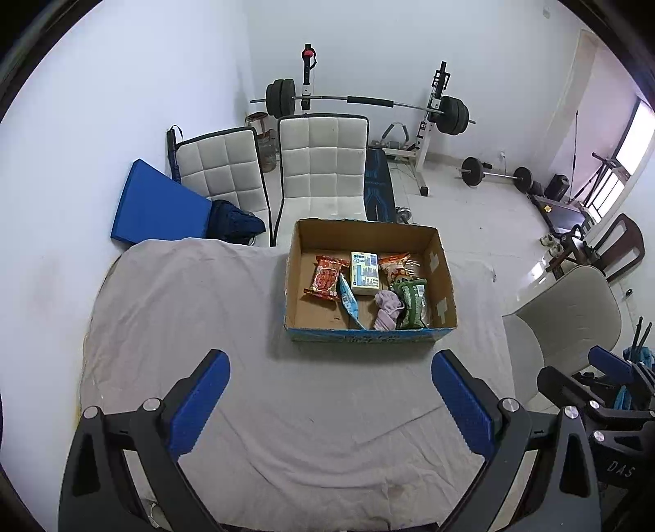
(1) quick q: the surface at <446, 409> farther from cam than the surface at <194, 394>? Answer yes or no.
Solution: Yes
(2) Let me know the depth of the surface at <382, 395>. In cm, please. Digits only.
Solution: 46.6
(3) Is the surface at <424, 190> set back farther from the camera than the surface at <412, 325>? Answer yes or no.
Solution: Yes
(4) camera to the surface at <184, 389> distance pls
In cm, please. Digits only.
Solution: 7.9
(5) So how far away from us is the surface at <302, 81> in this picture, in cm? Digits only.
Solution: 154.4
